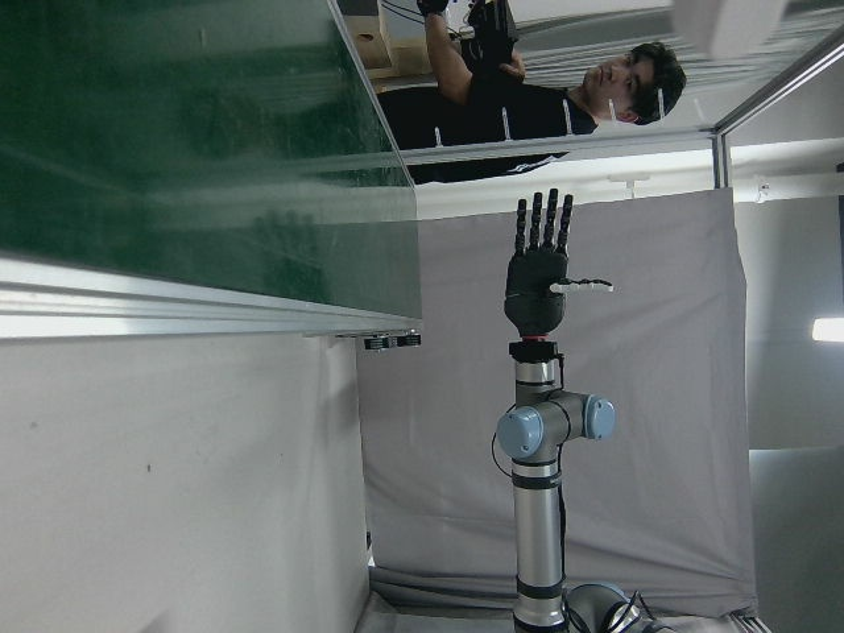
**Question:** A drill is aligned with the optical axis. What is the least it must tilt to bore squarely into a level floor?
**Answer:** around 85 degrees

